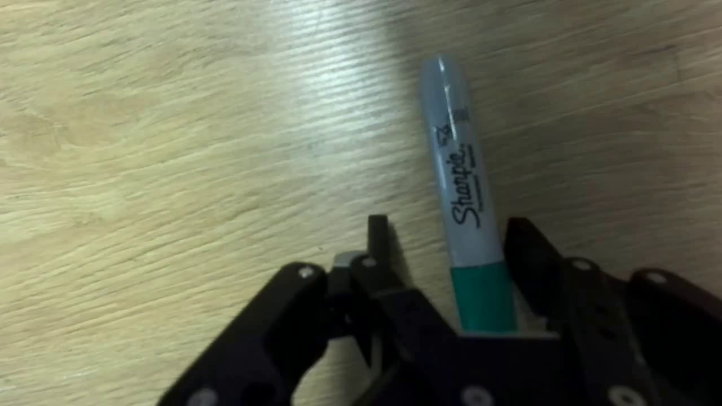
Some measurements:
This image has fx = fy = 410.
The image puts the surface at (563, 75) at a depth of 0.177 meters.
The marker seen at (459, 169) and the surface at (286, 226) sit about 0.081 meters from each other.
The surface at (641, 363) sits 0.077 meters from the camera.
The camera depth at the marker seen at (459, 169) is 0.161 meters.
Seen from the camera, the surface at (445, 233) lies at a depth of 0.165 meters.
As for the surface at (286, 226) and the surface at (278, 371), the farther away is the surface at (286, 226).
